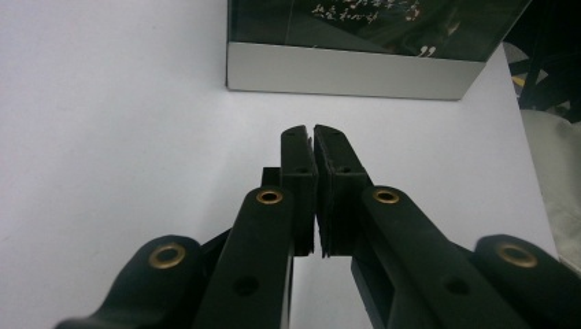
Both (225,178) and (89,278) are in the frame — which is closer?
(89,278)

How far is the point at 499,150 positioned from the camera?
0.192m

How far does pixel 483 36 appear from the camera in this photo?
16.8 cm

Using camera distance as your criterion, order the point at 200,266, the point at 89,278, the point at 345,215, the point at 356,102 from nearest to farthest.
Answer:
the point at 200,266
the point at 345,215
the point at 89,278
the point at 356,102

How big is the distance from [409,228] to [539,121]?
0.302 meters

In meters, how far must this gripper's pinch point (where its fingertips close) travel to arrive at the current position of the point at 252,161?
0.051

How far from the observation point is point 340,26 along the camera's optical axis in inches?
5.93

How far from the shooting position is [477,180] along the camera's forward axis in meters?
0.176

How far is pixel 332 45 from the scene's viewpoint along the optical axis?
158 millimetres

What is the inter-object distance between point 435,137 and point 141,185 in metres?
0.168

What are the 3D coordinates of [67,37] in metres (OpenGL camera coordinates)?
(-0.127, 0.073, -0.169)

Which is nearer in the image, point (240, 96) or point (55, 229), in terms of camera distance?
point (55, 229)

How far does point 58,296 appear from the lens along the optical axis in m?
0.109

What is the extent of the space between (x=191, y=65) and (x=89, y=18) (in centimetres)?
7.0

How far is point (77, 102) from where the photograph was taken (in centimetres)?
14.9

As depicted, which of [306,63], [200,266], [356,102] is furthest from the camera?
[356,102]

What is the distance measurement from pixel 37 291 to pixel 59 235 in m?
0.021

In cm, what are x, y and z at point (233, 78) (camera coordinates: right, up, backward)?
(-3.2, 4.8, -16.6)

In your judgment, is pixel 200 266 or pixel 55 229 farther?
pixel 55 229

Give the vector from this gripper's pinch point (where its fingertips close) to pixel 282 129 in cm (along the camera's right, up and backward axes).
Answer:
(-0.9, 1.5, -5.8)

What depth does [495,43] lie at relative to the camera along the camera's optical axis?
0.173 metres

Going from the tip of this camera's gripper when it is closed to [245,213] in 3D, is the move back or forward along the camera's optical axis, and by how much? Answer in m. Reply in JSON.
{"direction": "back", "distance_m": 0.038}

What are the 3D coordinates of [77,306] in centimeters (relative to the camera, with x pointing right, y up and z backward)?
(-7.8, -5.2, -10.8)

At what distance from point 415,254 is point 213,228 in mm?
96

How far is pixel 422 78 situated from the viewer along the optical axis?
0.186 m

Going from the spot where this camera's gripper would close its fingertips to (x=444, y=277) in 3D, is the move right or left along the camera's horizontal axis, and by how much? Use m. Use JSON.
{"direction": "right", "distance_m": 0.022}

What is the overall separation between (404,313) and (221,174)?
0.356 feet
